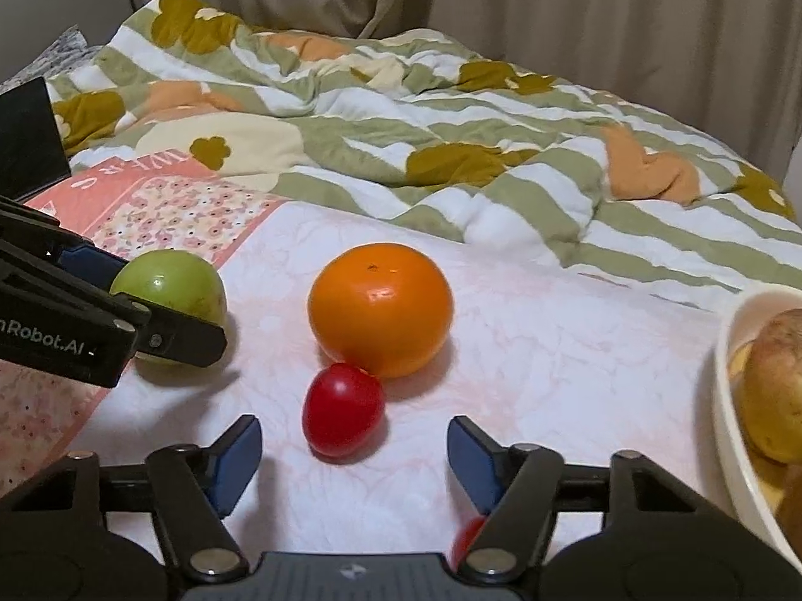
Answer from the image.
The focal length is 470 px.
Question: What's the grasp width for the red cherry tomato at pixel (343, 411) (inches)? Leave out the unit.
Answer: 1.2

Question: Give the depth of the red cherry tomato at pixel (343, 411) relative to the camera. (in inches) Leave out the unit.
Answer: 6.5

